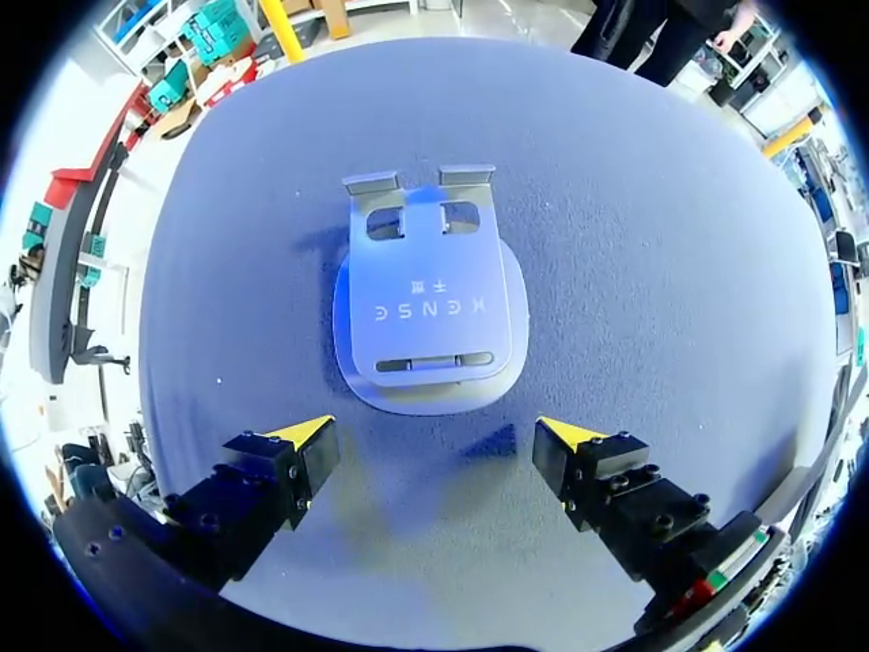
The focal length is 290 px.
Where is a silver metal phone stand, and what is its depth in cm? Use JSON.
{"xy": [428, 300], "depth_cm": 10.2}
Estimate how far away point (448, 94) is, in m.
0.14
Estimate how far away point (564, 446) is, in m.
0.08
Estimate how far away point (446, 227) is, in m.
0.11
